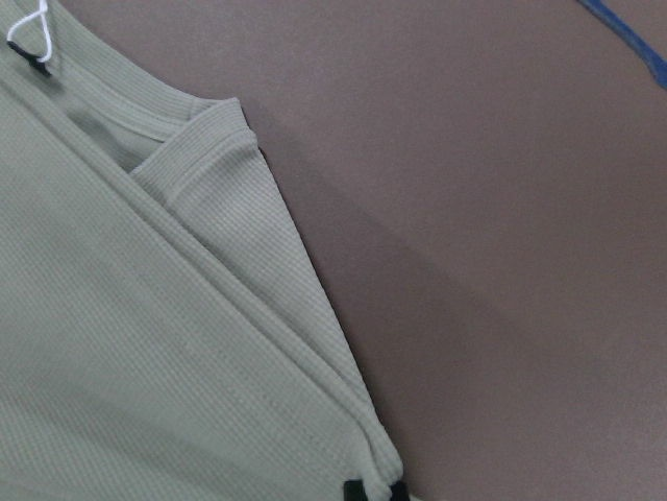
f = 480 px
1. How far are the surface at (190,187) and the surface at (620,459) from each other? Give it in millimeters.
about 211 millimetres
2. How far from the camera would you say the surface at (306,398) is? Give it in millimeters.
about 182 millimetres
3. the surface at (277,394) vs the surface at (4,205), which is further away
the surface at (4,205)
4. How far is the surface at (190,187) from me, looking through this camera? Give it in millimeters.
about 207 millimetres
5. Please tell me the depth of the surface at (107,384) as seen from the camera. Give it in millimeters.
about 199 millimetres
6. Depth reading at the surface at (620,459)? Give it in millimeters.
about 194 millimetres
7. How far is the surface at (466,41) from where the picture was taken? Give it in millimeters.
about 211 millimetres
